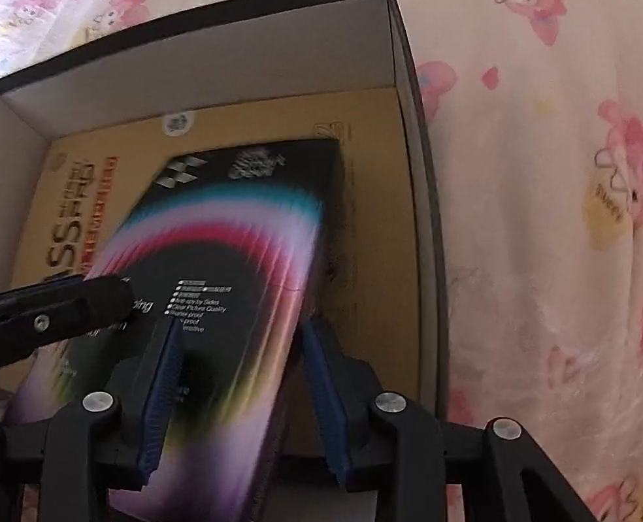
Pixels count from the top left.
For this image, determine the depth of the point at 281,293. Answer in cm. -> Roughly 14.0 centimeters.
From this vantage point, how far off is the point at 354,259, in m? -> I'd say 0.193 meters.
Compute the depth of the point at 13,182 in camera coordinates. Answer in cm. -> The point at 13,182 sits about 23.8 centimeters away.
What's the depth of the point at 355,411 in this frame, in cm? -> The depth is 8.4 centimeters.
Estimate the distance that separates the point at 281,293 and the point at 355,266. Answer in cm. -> Roughly 6.0 centimeters in a straight line.
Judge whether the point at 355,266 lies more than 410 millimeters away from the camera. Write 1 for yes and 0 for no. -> 0
